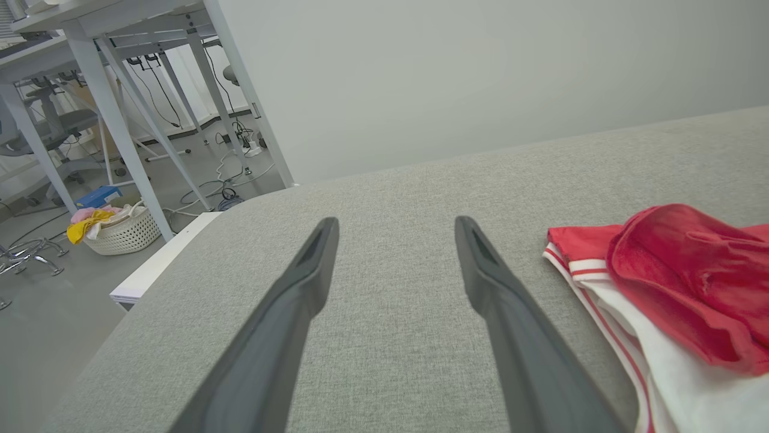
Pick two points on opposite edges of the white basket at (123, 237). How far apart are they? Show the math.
Real size ≈ 12.6 cm
Endpoints: (115, 224), (133, 251)
Size in pixels = √((133 - 115)² + (251 - 224)²) = 32 px
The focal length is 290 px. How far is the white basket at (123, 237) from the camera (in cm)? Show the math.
Depth = focal length × real size / size in pixels = 290 × 12.6 / 32 = 114.2 cm
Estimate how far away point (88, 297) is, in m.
1.005
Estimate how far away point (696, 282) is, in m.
0.168
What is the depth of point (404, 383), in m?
0.188
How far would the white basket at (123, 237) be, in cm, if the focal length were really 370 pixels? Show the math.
Depth = focal length × real size / size in pixels = 370 × 12.6 / 32 = 145.7 cm
